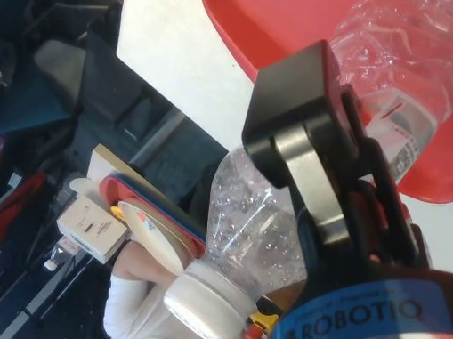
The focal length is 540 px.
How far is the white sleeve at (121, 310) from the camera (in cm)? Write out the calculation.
Actual span: about 10.4 cm
Opposite edges: (105, 307), (136, 314)
Span in the image = sqrt((136 - 105)^2 + (314 - 307)^2) = 32 px
Depth = focal length * actual span / span in the image = 540 * 10.4 / 32 = 175.5 cm
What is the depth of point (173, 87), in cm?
60.2
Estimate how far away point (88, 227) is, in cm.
137.8
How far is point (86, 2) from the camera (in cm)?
230.2
